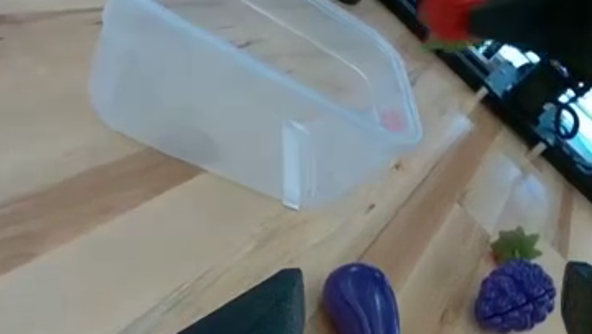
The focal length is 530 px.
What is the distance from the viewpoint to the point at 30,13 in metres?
0.325

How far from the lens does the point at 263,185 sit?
1.039 ft

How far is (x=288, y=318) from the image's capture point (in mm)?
93

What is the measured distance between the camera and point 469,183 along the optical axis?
500 millimetres

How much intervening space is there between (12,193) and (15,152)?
0.078 feet

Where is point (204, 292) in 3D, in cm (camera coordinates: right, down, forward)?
(-4.1, 5.9, 25.6)

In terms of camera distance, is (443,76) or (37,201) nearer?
(37,201)

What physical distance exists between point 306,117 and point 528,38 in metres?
0.112

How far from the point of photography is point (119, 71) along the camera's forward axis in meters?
0.266

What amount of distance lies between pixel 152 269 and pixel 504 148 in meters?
0.497

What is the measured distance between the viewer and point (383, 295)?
0.898 feet

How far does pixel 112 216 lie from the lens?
0.850 feet

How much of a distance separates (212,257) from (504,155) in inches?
17.70

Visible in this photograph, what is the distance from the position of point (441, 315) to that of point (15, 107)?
265 millimetres

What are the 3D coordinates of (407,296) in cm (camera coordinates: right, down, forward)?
(7.2, 8.3, 33.2)

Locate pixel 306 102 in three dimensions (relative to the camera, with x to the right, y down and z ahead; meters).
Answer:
(0.006, -0.030, 0.259)

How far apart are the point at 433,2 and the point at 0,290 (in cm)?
20.9

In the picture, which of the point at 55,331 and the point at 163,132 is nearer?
the point at 55,331

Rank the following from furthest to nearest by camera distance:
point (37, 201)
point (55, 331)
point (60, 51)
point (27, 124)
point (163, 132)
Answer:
point (60, 51), point (163, 132), point (27, 124), point (37, 201), point (55, 331)

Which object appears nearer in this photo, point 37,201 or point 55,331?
point 55,331

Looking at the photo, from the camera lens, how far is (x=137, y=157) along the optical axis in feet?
0.959

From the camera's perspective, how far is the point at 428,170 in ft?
1.545

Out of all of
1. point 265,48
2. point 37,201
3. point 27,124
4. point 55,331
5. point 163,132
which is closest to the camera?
point 55,331
